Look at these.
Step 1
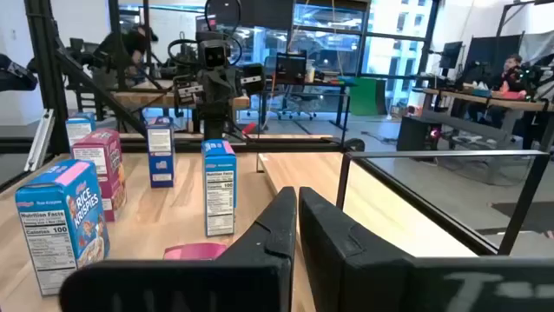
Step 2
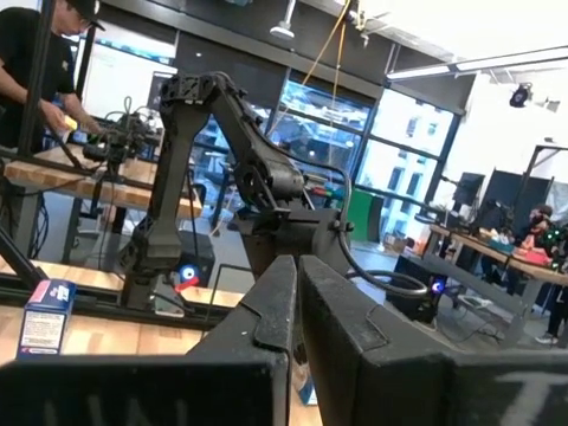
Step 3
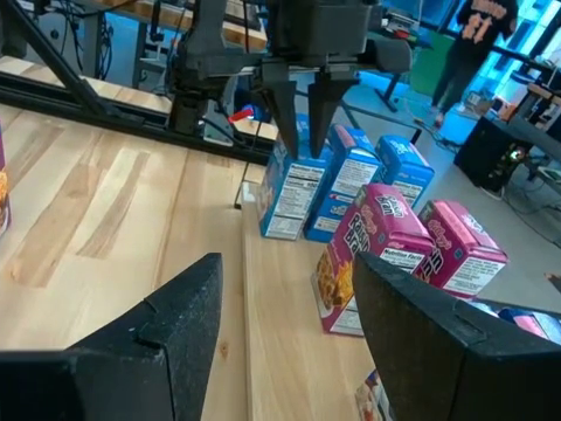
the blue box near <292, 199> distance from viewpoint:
0.41 meters
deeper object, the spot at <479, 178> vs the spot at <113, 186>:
the spot at <479, 178>
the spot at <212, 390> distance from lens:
0.32 meters
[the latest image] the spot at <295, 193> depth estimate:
0.41 meters
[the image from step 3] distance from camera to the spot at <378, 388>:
0.28 meters
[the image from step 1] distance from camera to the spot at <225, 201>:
0.36 meters
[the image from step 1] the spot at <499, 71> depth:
2.99 meters
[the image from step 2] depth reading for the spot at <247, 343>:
0.06 meters
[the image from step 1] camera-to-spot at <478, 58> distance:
3.19 meters
